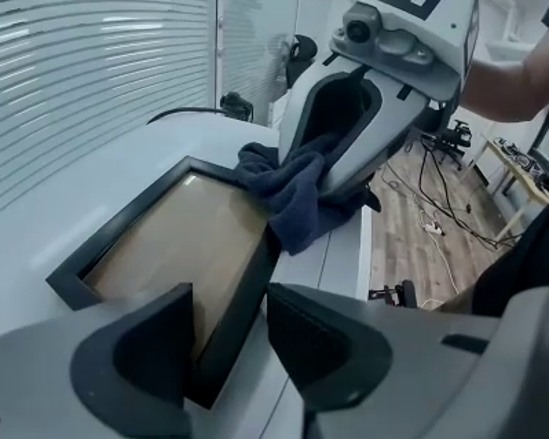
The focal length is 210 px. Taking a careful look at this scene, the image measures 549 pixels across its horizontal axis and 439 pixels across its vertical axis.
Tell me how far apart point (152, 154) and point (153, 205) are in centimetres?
9.1

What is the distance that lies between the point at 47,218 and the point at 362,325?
0.22 meters

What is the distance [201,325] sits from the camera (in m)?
0.11

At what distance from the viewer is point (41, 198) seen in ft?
0.39

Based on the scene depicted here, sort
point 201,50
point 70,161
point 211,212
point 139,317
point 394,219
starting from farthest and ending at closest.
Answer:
point 394,219
point 201,50
point 70,161
point 211,212
point 139,317

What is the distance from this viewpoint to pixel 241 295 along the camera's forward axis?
0.12 m

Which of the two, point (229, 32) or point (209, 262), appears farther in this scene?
point (229, 32)

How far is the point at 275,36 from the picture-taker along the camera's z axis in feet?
2.79

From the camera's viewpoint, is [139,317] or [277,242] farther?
[277,242]

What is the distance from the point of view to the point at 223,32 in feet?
1.68

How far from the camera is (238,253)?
129 mm

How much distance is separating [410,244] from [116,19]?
2121 mm

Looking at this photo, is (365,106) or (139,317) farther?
(365,106)

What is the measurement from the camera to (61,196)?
5.10 inches

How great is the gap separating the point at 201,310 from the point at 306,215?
0.08 meters

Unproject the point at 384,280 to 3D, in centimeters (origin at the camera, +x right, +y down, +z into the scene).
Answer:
(73.5, 41.2, 137.9)

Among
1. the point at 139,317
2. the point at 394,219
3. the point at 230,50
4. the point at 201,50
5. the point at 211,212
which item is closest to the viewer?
the point at 139,317

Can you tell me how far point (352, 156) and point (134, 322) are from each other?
0.14m

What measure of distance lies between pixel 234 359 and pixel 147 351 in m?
0.06

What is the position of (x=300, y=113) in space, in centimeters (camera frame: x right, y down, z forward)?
(2.3, -8.2, 15.2)

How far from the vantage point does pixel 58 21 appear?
0.12 meters

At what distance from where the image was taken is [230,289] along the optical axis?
0.12 metres

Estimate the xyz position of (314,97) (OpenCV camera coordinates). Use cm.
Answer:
(3.5, -9.3, 14.6)
